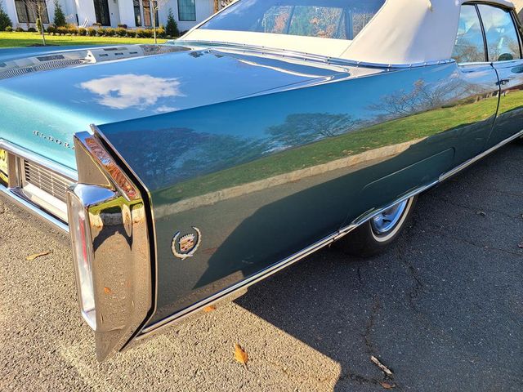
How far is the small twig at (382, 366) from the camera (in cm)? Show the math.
Edge pixels: (371, 355), (391, 375)
Physical span ≈ 10.5 cm
Apparent span = √((391 - 371)² + (375 - 355)²) = 28 px
Focal length ≈ 390 px
Depth = focal length × physical span / apparent span = 390 × 10.5 / 28 = 146.2 cm
